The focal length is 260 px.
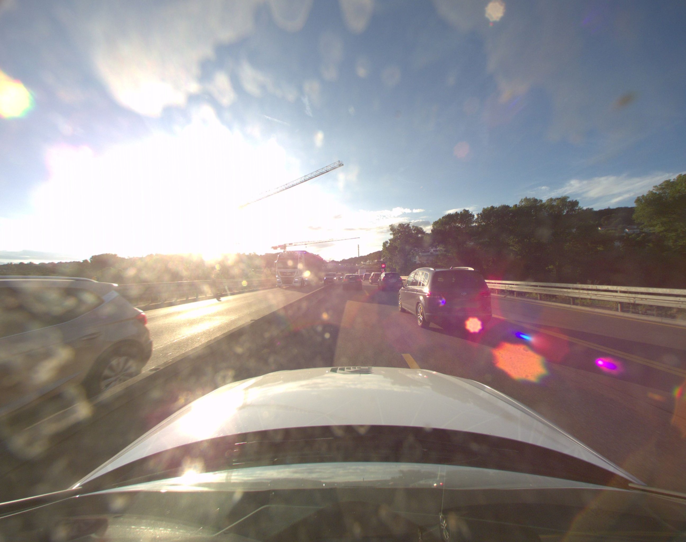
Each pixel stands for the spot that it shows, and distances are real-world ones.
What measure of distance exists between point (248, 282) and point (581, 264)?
276 feet

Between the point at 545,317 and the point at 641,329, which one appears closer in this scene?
the point at 641,329

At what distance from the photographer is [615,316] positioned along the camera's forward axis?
8382 millimetres

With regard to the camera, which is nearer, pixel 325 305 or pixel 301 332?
pixel 301 332

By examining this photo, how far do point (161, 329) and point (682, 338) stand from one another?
10.2 metres

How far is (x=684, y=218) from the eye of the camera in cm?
6381

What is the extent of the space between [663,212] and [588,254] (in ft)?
59.3

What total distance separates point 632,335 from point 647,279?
8443 centimetres

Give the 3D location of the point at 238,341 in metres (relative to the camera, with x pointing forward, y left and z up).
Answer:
(4.14, 1.76, -1.15)

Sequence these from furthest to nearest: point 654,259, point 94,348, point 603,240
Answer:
1. point 603,240
2. point 654,259
3. point 94,348

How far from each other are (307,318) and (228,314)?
329cm

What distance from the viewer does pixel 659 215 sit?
6798cm

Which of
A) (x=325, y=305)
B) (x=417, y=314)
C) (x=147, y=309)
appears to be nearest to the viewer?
(x=147, y=309)

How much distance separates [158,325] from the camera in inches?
143

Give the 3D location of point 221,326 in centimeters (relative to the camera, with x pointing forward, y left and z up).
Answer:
(728, 359, -161)

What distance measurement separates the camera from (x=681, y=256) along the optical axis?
59.7 meters

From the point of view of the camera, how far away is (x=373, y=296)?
16029 mm

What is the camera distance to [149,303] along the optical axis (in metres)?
3.65

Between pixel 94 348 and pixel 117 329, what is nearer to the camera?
pixel 94 348

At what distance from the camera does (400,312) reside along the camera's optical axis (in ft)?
30.8

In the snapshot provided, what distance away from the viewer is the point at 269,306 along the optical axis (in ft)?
38.0

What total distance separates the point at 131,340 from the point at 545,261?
94.7 meters

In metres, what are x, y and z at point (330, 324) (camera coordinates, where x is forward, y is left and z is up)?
(7.60, 0.51, -1.59)
